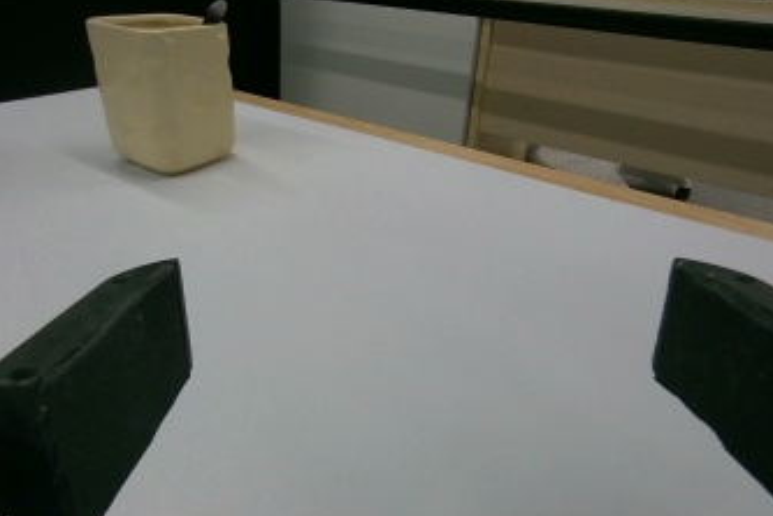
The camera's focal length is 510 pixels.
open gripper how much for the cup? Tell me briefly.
A grasp on the cup requires a jaw opening of about 10.0 cm.
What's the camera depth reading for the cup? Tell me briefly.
Seen from the camera, the cup lies at a depth of 36.4 cm.
